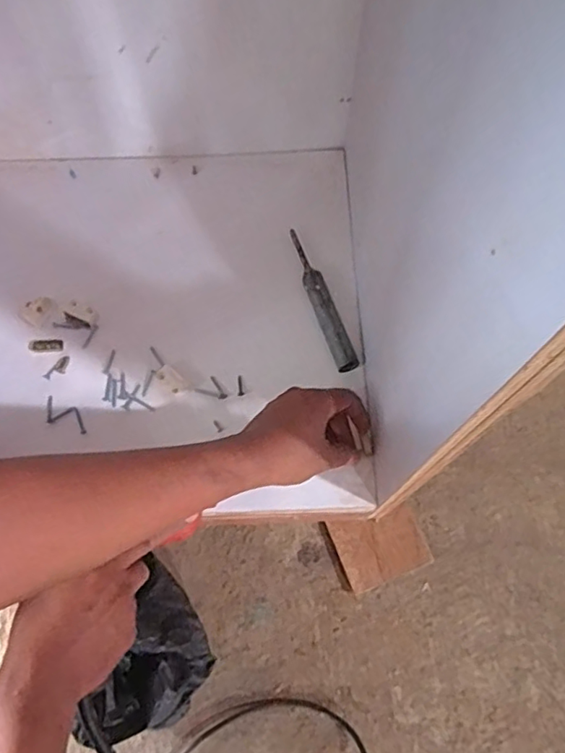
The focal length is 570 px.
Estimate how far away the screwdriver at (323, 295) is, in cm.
65.4
